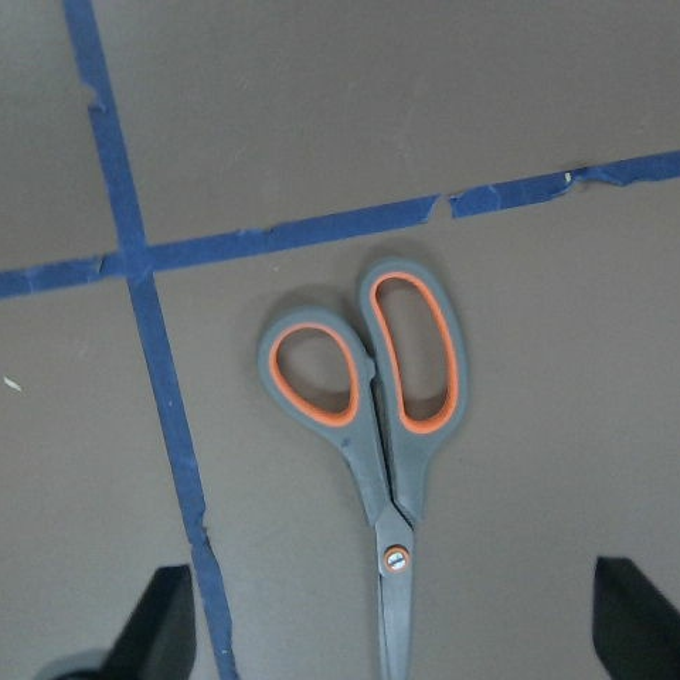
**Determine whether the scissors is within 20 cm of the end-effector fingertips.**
yes

